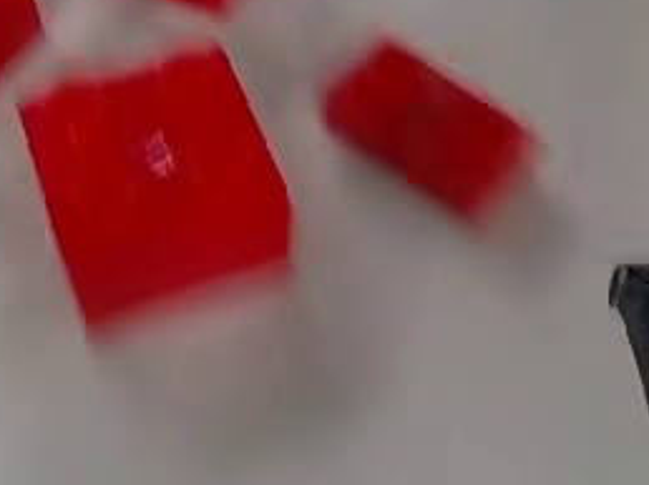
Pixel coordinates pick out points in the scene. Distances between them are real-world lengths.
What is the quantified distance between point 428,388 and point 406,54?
5.5 cm

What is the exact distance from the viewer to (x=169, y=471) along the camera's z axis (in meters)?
0.14

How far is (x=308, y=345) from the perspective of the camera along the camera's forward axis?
0.15m

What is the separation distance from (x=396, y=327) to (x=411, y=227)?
0.060ft

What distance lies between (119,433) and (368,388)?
3.8 cm

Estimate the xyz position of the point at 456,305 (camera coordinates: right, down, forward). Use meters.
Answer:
(0.020, 0.010, 0.157)

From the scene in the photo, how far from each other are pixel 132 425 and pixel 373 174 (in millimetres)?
58

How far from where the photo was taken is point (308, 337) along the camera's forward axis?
0.15 m

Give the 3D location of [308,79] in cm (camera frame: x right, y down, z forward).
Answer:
(-0.3, -3.0, 17.9)

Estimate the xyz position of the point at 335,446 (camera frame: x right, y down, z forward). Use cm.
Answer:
(0.1, 3.0, 14.5)

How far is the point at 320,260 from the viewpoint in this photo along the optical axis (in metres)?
0.16

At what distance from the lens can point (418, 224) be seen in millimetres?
164

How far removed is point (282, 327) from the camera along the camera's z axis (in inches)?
6.11

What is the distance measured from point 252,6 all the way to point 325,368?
2.92 inches

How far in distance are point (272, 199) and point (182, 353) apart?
0.03m

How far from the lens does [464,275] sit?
0.522 feet

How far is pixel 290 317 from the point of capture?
0.16m

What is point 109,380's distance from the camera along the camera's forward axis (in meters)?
0.15
